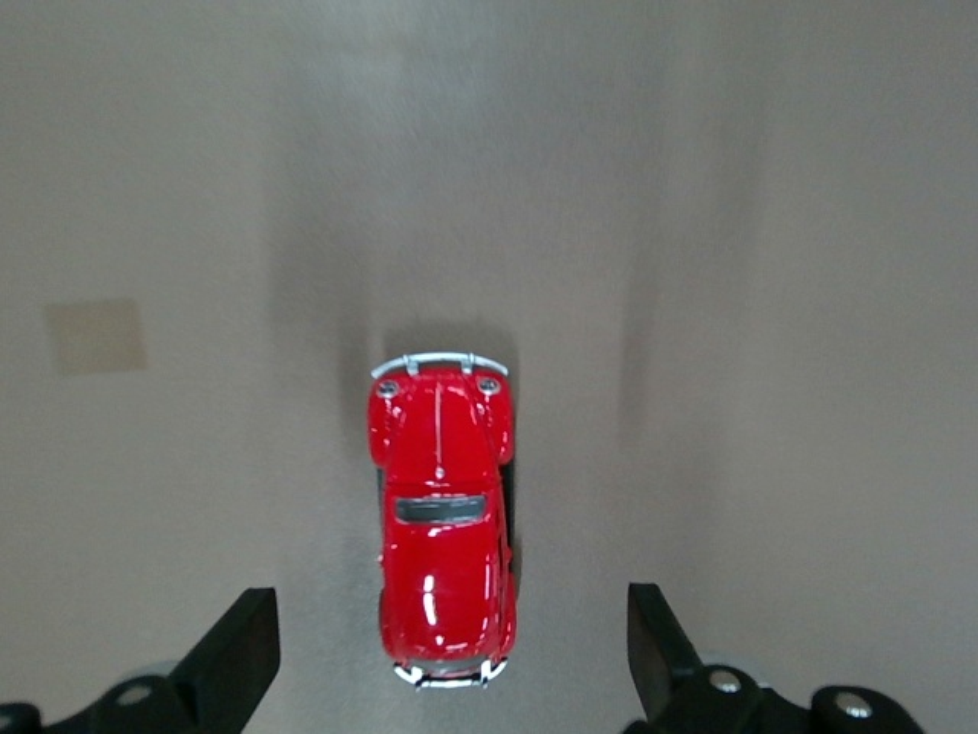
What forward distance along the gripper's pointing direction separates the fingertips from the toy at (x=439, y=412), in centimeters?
1.3 centimeters.
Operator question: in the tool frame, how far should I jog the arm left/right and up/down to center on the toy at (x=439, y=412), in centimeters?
Left 0.5 centimeters and up 5.0 centimeters.
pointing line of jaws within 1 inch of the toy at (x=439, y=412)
No.
